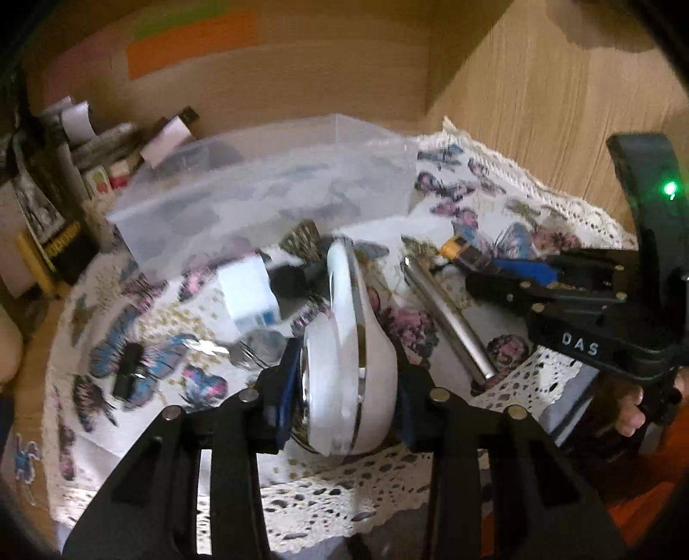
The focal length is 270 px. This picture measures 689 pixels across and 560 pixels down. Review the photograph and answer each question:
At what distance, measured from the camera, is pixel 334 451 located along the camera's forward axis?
0.080 meters

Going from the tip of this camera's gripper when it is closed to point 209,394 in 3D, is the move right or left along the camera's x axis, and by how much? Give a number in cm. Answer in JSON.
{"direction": "left", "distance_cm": 7.6}

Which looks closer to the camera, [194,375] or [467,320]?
[194,375]

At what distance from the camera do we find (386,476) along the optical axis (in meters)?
0.096

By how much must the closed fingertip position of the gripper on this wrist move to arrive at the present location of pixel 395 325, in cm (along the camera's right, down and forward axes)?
(3.2, -0.5, 3.1)

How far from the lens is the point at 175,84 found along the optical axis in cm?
25.2

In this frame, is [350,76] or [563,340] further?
[350,76]

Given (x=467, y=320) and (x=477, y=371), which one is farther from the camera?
(x=467, y=320)

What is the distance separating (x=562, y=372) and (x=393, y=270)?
0.147m

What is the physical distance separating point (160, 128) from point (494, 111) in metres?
0.483

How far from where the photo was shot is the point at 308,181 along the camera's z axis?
190 mm

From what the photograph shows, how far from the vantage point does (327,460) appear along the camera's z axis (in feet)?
0.337

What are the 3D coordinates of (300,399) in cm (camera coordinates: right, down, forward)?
(-1.6, 4.3, 8.6)

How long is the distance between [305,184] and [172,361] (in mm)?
158

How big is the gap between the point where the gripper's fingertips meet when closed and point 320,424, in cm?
5.6

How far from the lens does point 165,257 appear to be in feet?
0.562

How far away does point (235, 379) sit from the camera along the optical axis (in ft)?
0.439

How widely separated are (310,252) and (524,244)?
0.629 ft

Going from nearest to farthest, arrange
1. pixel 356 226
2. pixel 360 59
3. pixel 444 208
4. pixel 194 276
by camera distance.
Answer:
1. pixel 194 276
2. pixel 356 226
3. pixel 444 208
4. pixel 360 59

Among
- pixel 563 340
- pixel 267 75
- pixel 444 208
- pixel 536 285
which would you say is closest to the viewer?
pixel 563 340

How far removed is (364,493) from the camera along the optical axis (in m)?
0.090

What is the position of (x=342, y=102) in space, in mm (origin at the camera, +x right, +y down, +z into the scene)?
(-4, -305, 387)

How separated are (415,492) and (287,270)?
0.136 m

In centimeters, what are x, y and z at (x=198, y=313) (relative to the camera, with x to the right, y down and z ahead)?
(-10.3, 2.5, 16.5)

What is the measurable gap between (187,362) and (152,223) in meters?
0.100

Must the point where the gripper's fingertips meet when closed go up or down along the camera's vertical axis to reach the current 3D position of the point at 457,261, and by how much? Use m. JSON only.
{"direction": "up", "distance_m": 0.047}

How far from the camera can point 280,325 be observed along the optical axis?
0.531 ft
